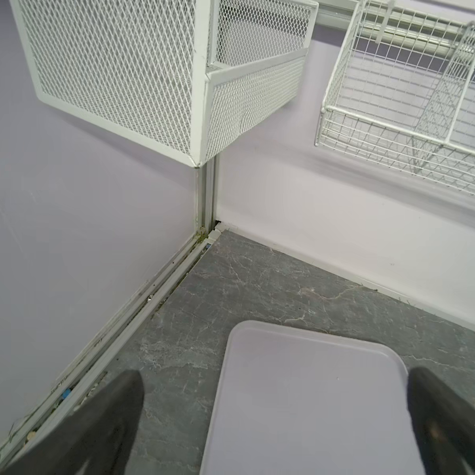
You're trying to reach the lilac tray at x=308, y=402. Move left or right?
Pretty sure it's right.
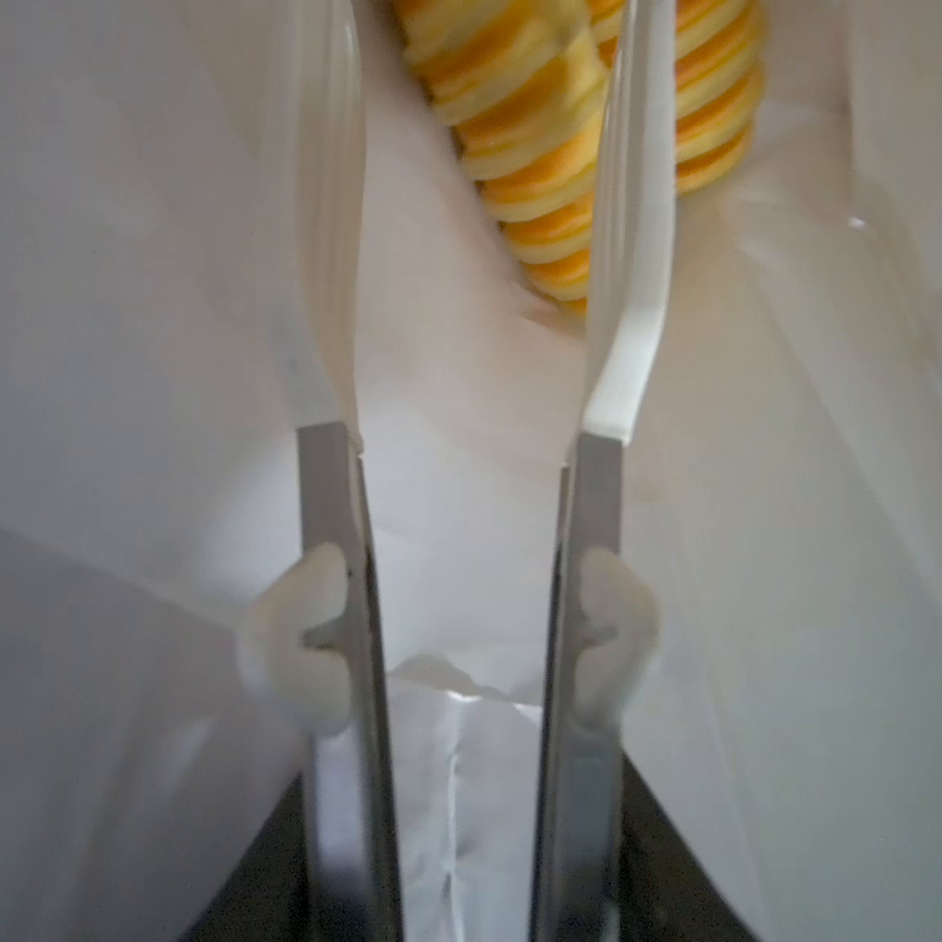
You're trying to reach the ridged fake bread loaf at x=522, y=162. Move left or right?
Pretty sure it's right.
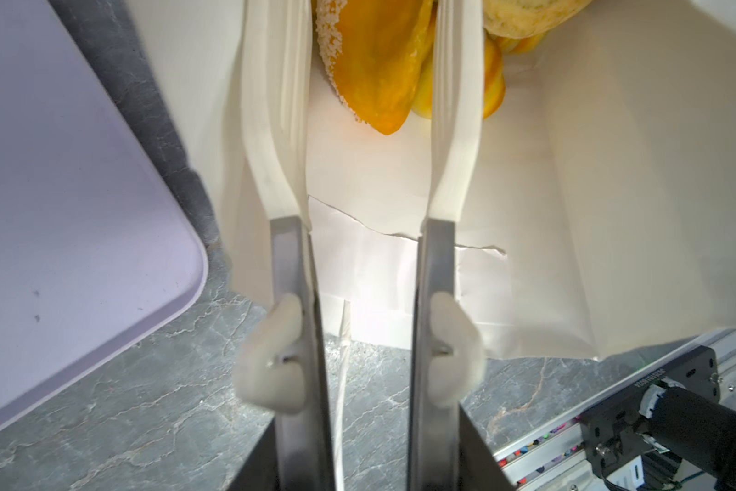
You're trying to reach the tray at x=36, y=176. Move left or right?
Pretty sure it's left.
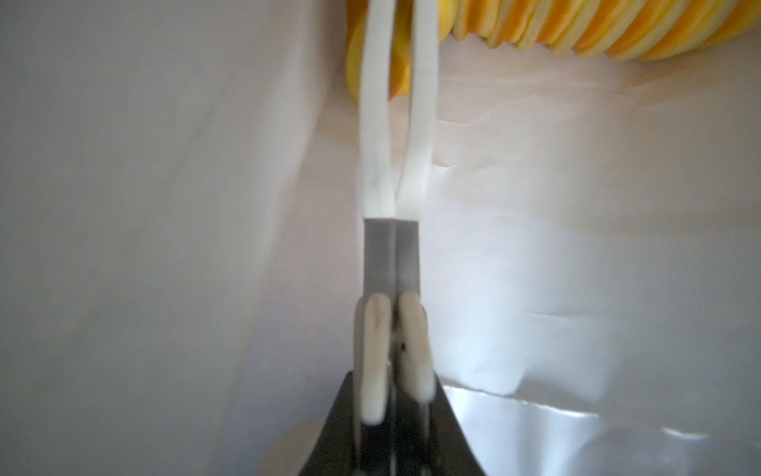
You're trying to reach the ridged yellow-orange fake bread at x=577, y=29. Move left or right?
Pretty sure it's right.
